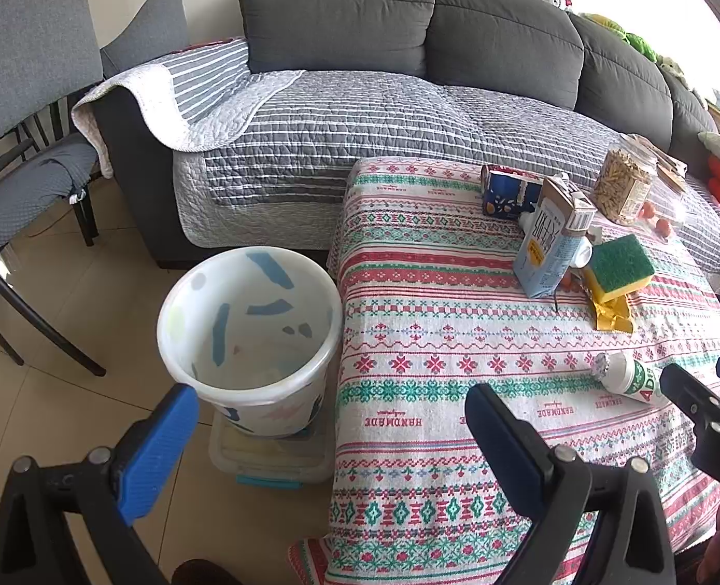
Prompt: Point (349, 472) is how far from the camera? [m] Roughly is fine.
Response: 0.19 meters or so.

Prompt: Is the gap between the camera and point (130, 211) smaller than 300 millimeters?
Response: No.

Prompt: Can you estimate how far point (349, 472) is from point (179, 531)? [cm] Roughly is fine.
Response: My estimate is 43 centimeters.

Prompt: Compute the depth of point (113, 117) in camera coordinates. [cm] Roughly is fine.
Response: Depth: 41 centimeters.

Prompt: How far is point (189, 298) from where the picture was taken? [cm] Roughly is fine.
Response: About 32 centimeters from the camera.

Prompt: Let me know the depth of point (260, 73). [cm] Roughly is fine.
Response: About 75 centimeters from the camera.

